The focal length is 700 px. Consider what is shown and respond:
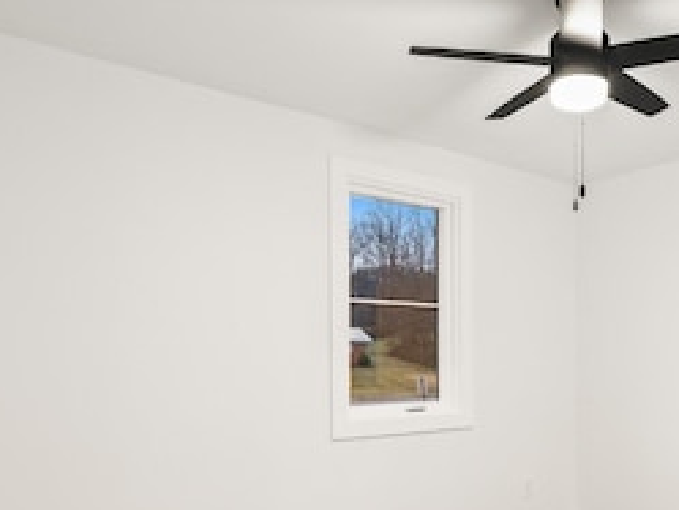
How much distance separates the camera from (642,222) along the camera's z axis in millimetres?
4360

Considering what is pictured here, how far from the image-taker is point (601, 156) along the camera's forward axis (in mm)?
4231

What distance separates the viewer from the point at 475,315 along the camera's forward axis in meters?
4.34

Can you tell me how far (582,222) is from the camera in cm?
481

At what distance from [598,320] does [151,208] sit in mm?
2899

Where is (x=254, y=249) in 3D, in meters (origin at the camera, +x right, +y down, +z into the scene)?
(-0.37, 0.00, 3.63)

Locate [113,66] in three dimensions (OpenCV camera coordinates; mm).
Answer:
(-898, -748, 3426)

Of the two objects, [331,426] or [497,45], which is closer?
[497,45]

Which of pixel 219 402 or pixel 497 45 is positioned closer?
pixel 497 45

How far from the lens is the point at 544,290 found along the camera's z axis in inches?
184

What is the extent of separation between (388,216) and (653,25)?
199cm

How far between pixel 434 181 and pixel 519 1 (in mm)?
1778

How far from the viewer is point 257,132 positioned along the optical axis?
3719 millimetres

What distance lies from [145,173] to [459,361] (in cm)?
204

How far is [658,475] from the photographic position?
157 inches

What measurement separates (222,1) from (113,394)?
164 cm

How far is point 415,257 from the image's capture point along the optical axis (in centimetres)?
436

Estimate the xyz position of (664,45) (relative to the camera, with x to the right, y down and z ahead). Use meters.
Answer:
(1.04, -0.66, 2.20)

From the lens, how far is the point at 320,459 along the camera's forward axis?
3.65m

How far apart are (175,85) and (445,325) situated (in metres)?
1.98
